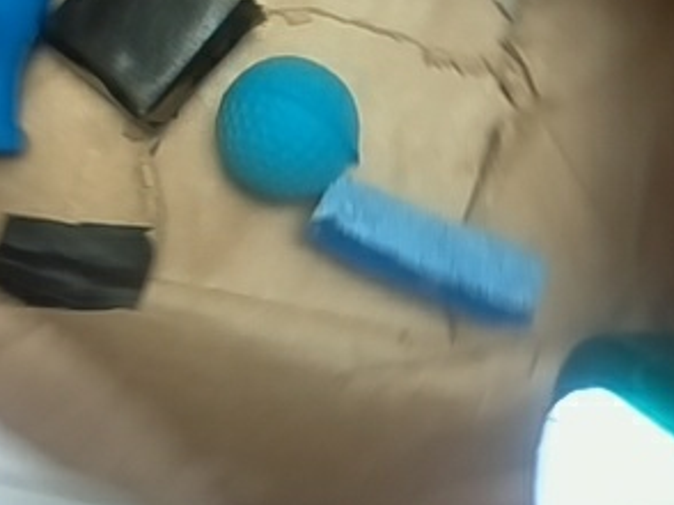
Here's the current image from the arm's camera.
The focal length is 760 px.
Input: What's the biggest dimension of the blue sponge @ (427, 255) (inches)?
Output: 2.6 inches
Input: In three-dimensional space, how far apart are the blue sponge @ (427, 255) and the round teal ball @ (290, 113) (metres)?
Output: 0.056 metres
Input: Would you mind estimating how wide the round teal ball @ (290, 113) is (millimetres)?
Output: 40 millimetres
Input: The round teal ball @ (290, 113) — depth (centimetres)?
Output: 20.6 centimetres
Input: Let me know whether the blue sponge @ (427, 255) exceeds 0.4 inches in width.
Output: yes
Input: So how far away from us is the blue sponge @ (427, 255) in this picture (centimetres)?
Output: 21.1 centimetres
